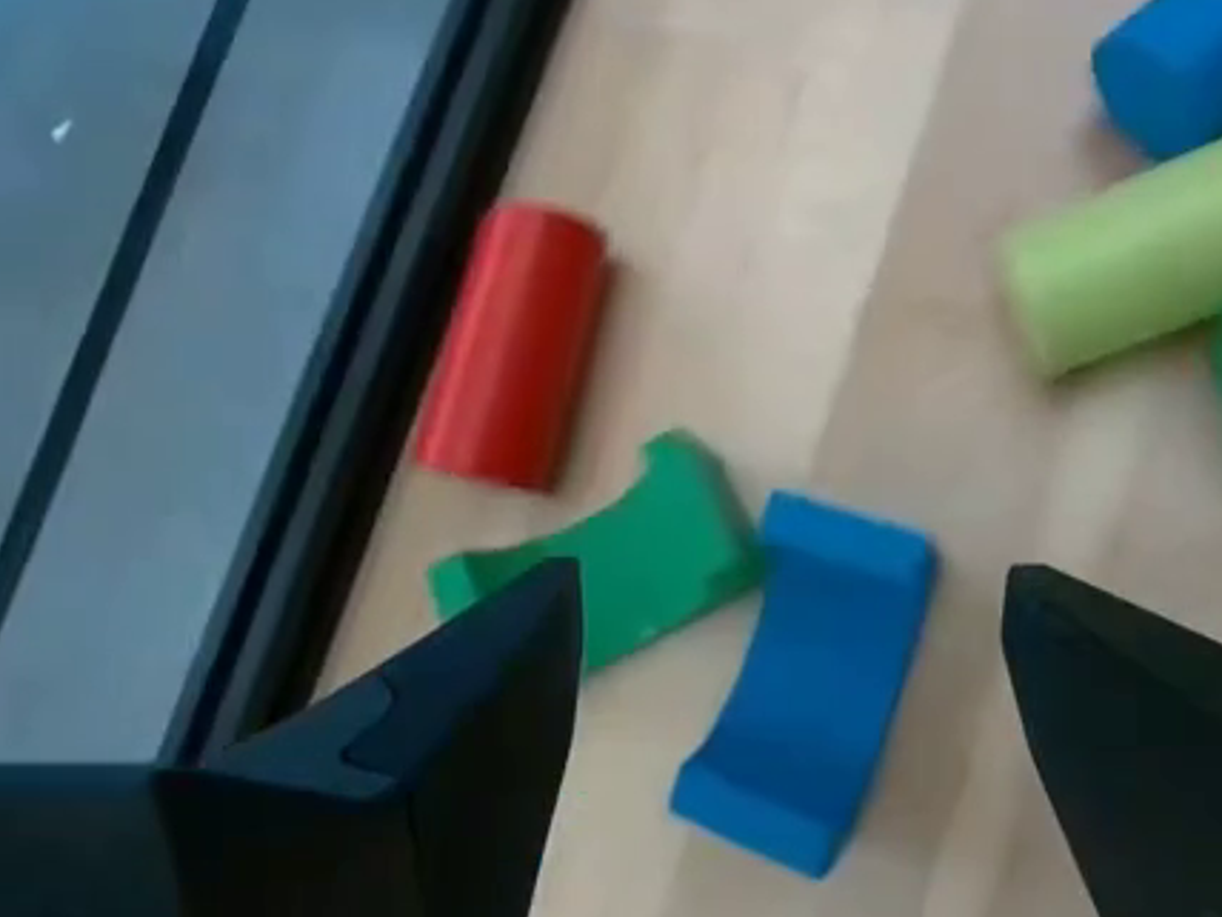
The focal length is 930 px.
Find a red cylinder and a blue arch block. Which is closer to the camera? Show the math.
Red cylinder: at (506, 347), depth ≈ 19.5 cm
Blue arch block: at (806, 678), depth ≈ 17.1 cm
Comparison: 17.1 < 19.5
Answer: blue arch block
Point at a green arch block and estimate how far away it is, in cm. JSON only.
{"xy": [612, 564], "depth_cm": 18.8}
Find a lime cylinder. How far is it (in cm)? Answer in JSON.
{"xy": [1194, 238], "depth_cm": 16.0}
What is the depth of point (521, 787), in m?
0.082
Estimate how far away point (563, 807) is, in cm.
19.6
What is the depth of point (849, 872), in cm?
17.6
